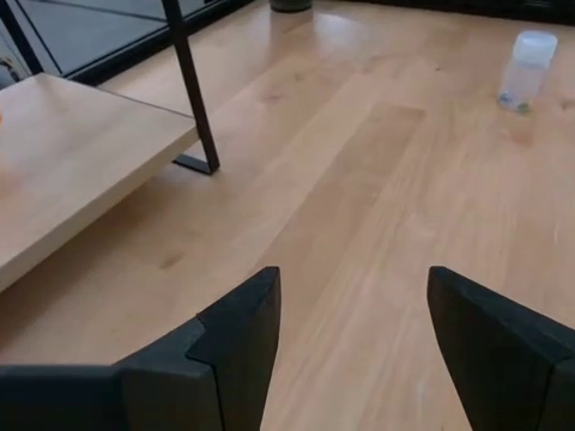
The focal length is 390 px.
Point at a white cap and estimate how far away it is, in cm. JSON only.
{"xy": [534, 48], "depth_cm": 32.4}
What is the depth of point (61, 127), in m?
0.281
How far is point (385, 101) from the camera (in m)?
0.382
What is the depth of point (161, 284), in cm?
23.4
